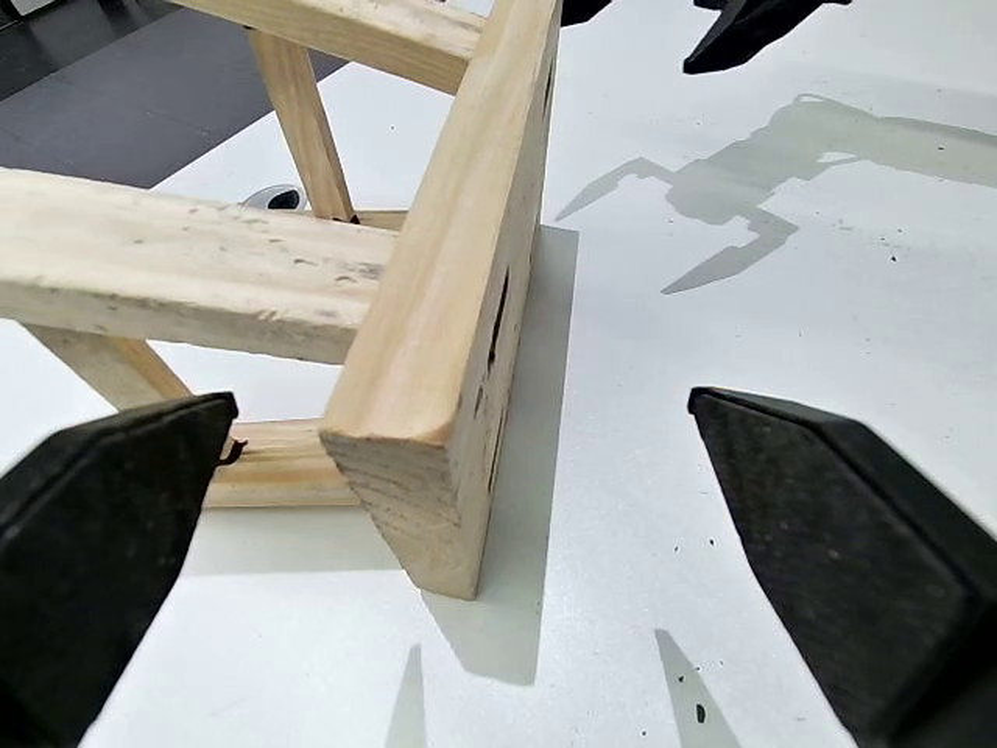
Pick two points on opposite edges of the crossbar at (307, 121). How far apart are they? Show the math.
Physical span ≈ 2.3 cm
Opposite edges: (282, 130), (326, 115)
Span in the image = √((326 - 282)² + (130 - 115)²) = 46 px
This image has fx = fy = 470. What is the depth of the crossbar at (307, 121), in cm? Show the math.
Depth = focal length · physical span / span in the image = 470 · 2.3 / 46 = 23.5 cm
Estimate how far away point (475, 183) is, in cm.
10.9
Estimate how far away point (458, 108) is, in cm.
12.9
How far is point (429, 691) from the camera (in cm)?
16.4
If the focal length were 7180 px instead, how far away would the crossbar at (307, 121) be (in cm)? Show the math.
Depth = focal length · physical span / span in the image = 7180 · 2.3 / 46 = 359.0 cm
